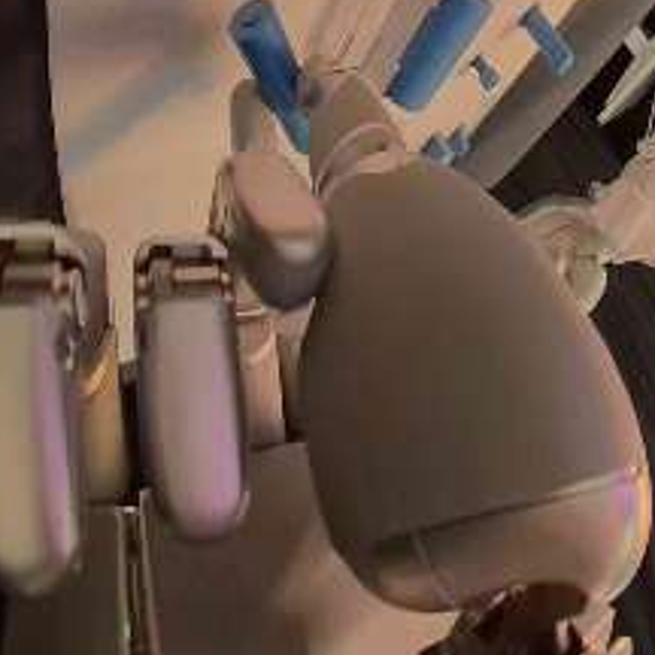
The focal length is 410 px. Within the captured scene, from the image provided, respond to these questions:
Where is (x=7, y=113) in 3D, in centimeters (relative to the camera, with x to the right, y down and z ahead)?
(-10.7, -4.9, 10.1)

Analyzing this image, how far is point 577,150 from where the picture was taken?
1.982m

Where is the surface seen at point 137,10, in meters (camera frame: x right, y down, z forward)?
(-0.059, -0.072, 0.097)

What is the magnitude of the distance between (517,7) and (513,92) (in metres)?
0.184

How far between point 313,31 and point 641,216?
14.79 inches

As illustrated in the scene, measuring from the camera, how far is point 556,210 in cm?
40.8

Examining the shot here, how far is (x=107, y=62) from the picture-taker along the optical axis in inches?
4.19

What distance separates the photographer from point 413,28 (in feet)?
0.520

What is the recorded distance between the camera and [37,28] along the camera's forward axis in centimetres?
8.6

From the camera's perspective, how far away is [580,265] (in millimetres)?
407

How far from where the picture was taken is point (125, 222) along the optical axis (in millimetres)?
185

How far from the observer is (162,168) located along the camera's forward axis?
0.550 feet

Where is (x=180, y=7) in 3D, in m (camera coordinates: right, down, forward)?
(-0.048, -0.078, 0.105)

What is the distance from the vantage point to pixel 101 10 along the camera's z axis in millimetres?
90
